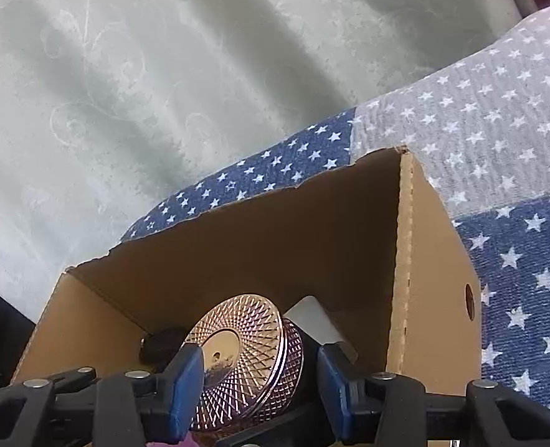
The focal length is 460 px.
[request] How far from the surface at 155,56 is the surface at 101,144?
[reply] 16.0 centimeters
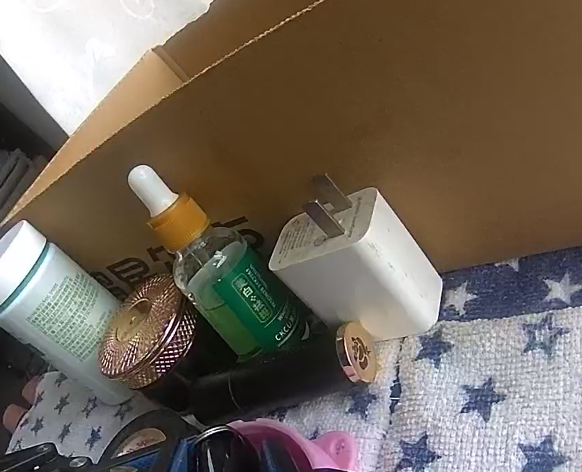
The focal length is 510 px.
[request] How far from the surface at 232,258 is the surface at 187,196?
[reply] 2.7 centimeters
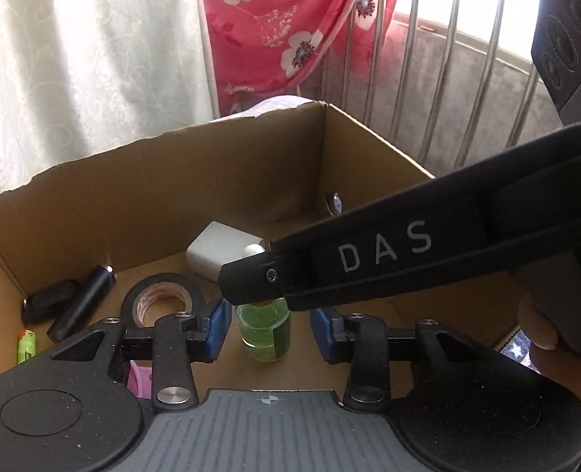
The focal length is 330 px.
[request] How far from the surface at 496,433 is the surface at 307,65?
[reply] 125.0 centimeters
